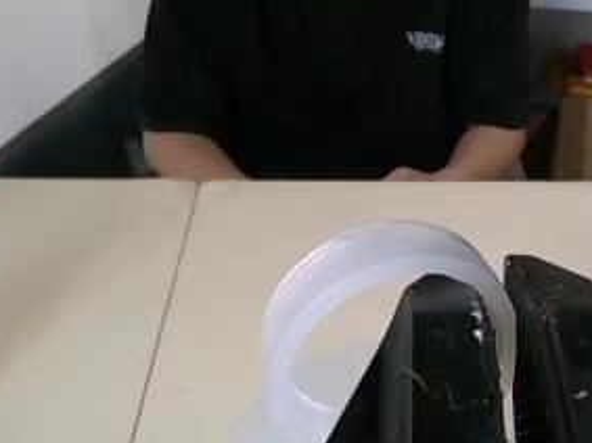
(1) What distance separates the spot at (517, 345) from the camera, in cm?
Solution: 8.4
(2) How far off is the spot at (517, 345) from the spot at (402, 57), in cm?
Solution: 93.2
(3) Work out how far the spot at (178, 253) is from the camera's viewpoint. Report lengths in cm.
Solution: 62.4
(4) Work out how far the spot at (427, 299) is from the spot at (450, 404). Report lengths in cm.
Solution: 1.6
